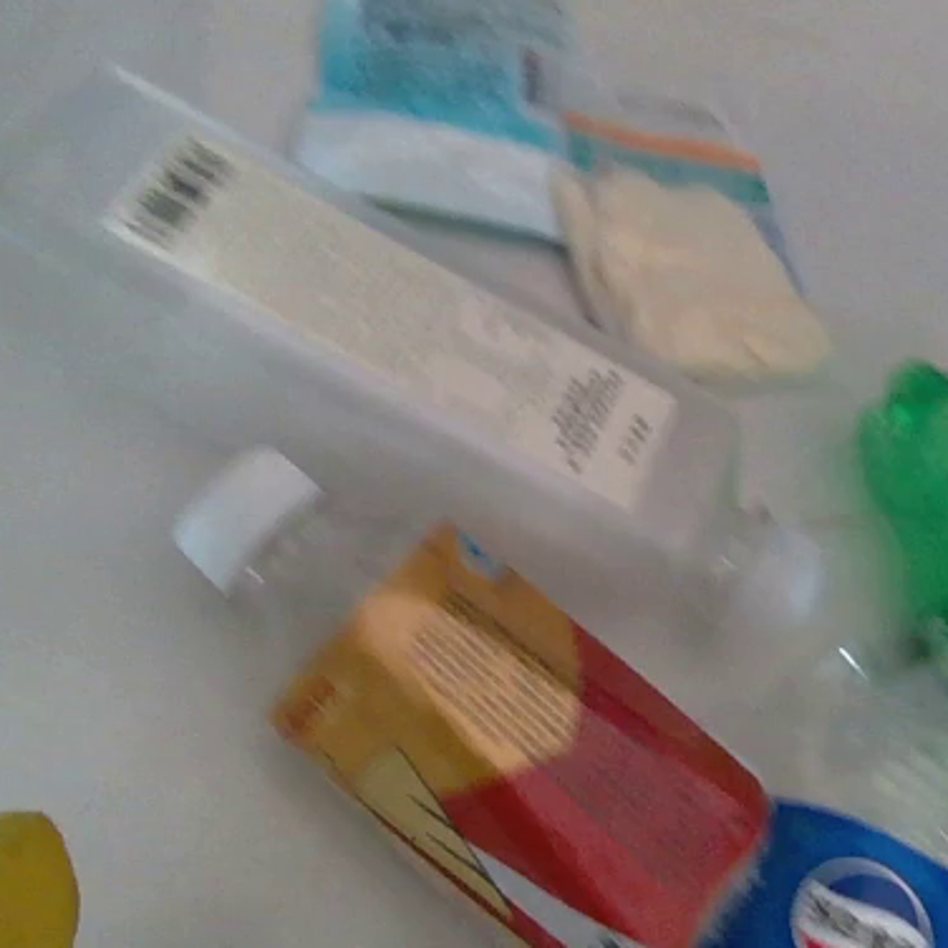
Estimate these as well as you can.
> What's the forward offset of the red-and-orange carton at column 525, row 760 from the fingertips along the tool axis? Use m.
roughly 0.075 m
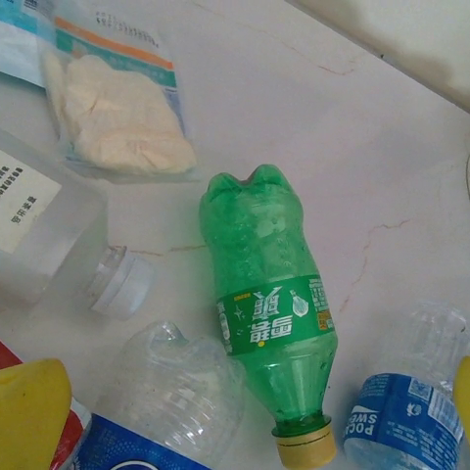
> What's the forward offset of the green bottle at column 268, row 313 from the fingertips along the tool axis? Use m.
roughly 0.085 m
